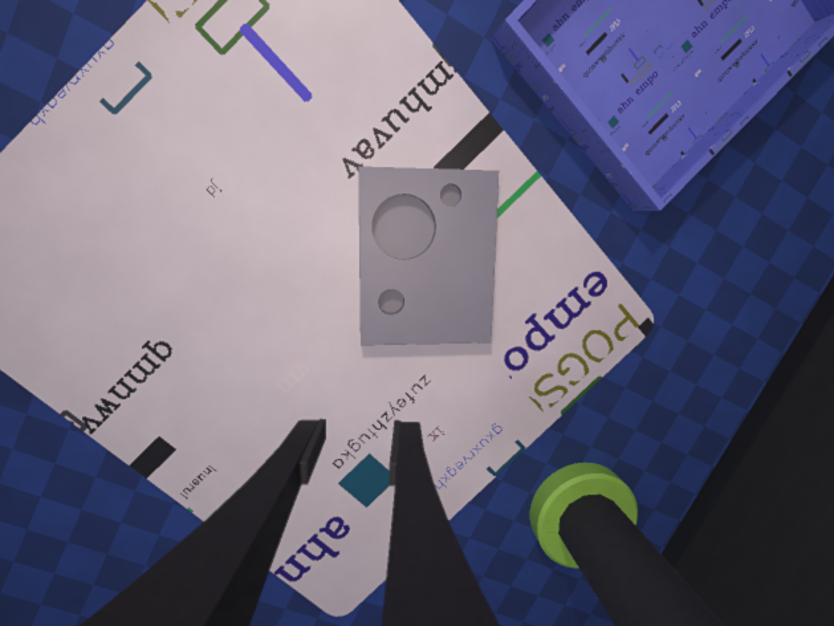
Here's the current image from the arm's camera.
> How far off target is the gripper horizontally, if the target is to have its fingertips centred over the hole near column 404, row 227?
58 mm
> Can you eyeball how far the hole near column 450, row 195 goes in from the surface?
6 mm
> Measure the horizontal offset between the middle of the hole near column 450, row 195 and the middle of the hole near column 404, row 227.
40 mm
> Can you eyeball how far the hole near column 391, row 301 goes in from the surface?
9 mm
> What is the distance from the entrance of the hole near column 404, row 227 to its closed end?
9 mm
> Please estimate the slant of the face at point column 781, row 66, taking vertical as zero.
2 degrees
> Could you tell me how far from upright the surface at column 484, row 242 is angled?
90 degrees
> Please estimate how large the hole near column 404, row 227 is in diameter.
46 mm
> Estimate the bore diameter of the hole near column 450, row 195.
16 mm
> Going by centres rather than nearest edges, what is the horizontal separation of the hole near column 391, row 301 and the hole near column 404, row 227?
55 mm
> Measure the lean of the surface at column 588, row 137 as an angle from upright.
0 degrees
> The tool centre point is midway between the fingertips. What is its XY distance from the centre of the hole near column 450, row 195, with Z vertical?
96 mm
